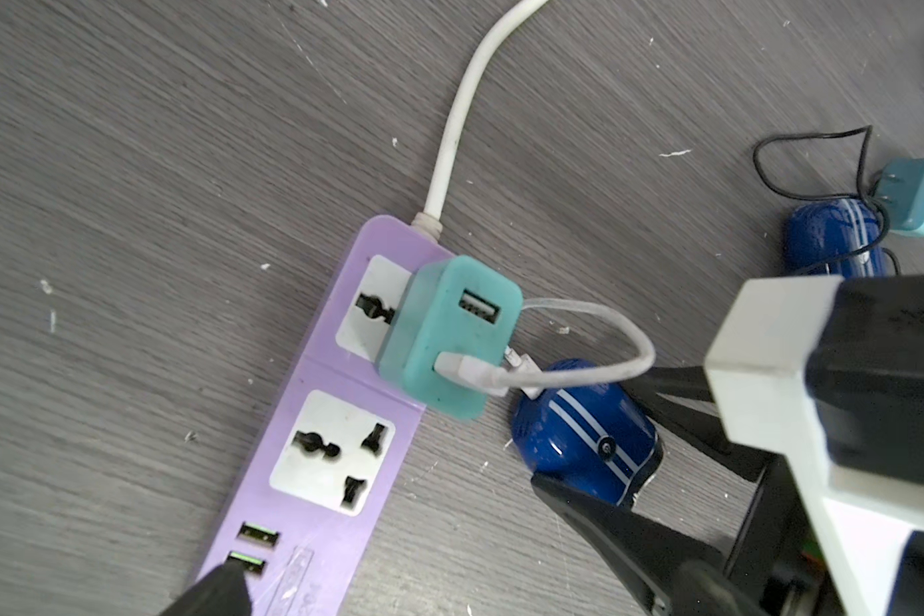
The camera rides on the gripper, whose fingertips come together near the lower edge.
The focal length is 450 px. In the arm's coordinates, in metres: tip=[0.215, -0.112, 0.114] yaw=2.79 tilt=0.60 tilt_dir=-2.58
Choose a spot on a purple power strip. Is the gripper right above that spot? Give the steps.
Purple power strip: pixel (300, 583)
Where the gripper would land: (376, 488)
Offset right in the image: about -0.026 m
Offset up in the image: about -0.028 m
Image right, in the arm's axes = (cos(yaw), sin(yaw)) = (cos(2.79), sin(2.79)) = (-0.939, 0.344)
Image up, in the arm's axes = (-sin(yaw), cos(yaw)) = (-0.344, -0.939)
Move = offset right * image right + offset up * image up = -0.026 * (-0.939, 0.344) + (-0.028) * (-0.344, -0.939) = (0.034, 0.017) m
Goal = tip + move = (0.215, -0.112) + (0.034, 0.017) = (0.249, -0.095) m
Distance to move = sqrt(0.034^2 + 0.017^2) = 0.038 m
Lined up (within 0.02 m)? 0.038 >= 0.02, so no
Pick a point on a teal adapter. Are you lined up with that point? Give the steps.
Teal adapter: pixel (460, 304)
Where the gripper would land: (376, 488)
Offset right in the image: about 0.014 m
Offset up in the image: about 0.058 m
Image right, in the arm's axes = (cos(yaw), sin(yaw)) = (cos(2.79), sin(2.79)) = (-0.939, 0.344)
Image up, in the arm's axes = (-sin(yaw), cos(yaw)) = (-0.344, -0.939)
Move = offset right * image right + offset up * image up = 0.014 * (-0.939, 0.344) + 0.058 * (-0.344, -0.939) = (-0.033, -0.050) m
Goal = tip + move = (0.215, -0.112) + (-0.033, -0.050) = (0.182, -0.162) m
Distance to move = sqrt((-0.033)^2 + (-0.050)^2) = 0.060 m
Lined up (within 0.02 m)? 0.060 >= 0.02, so no
